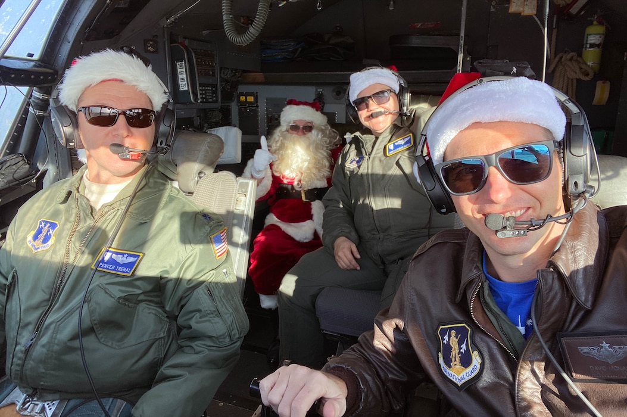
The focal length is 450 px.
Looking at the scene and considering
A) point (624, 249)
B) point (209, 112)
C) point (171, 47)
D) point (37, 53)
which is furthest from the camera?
point (209, 112)

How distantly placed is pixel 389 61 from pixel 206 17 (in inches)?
64.6

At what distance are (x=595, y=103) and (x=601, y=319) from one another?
268 cm

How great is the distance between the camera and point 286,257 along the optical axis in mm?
2709

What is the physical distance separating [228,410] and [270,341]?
24.2 inches

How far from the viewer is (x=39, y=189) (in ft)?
7.48

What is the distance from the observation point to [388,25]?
4.00 m

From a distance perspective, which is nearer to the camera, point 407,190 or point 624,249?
point 624,249

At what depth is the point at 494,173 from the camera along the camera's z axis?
91 centimetres

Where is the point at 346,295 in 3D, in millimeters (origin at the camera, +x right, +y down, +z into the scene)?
(149, 388, 2008)

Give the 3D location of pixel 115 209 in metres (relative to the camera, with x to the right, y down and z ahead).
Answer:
(-0.59, 0.00, 1.34)

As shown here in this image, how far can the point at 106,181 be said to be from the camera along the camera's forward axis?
4.71 feet

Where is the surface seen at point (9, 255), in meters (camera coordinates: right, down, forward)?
(-0.95, 0.15, 1.41)

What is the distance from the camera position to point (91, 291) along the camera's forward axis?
1242 millimetres

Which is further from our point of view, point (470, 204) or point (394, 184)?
point (394, 184)

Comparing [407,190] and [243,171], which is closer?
[407,190]

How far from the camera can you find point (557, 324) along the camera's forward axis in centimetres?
85

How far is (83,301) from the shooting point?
121 cm

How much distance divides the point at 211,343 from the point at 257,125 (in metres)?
2.86

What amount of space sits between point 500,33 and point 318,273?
83.9 inches

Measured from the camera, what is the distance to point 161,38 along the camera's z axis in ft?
9.50

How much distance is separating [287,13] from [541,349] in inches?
137

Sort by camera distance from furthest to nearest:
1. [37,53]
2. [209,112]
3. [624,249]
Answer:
1. [209,112]
2. [37,53]
3. [624,249]
